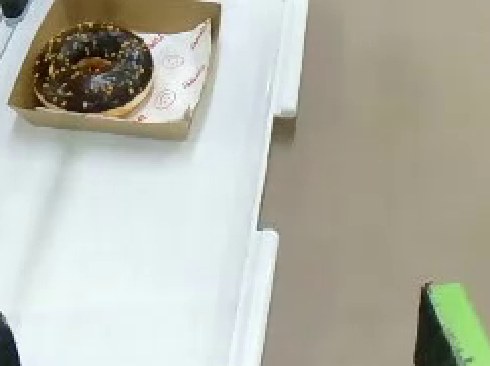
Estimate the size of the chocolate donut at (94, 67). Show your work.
Real size ≈ 9.3 cm
Edges: (33, 68), (152, 68)
Size in the image = 152 - 33 = 119 px
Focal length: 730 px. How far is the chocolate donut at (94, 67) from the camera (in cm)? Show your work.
Distance from the camera = focal length × real size / size in the image = 730 × 9.3 / 119 = 57.1 cm
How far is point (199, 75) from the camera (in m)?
0.563
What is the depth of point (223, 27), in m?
0.606
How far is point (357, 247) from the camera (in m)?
0.470
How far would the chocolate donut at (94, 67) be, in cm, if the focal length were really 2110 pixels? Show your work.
Distance from the camera = focal length × real size / size in the image = 2110 × 9.3 / 119 = 164.9 cm
